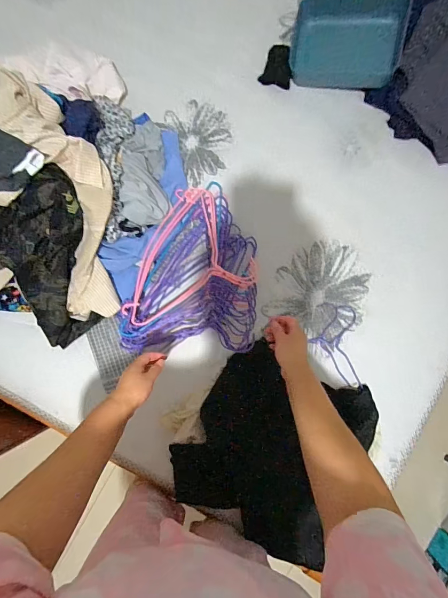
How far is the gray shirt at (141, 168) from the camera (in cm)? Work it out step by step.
Opposite edges: (136, 125), (148, 226)
True size ≈ 24.2 cm
Size in the image = √((148 − 136)² + (226 − 125)²) = 102 px
Focal length ≈ 320 px
Depth = focal length × true size / size in the image = 320 × 24.2 / 102 = 75.9 cm
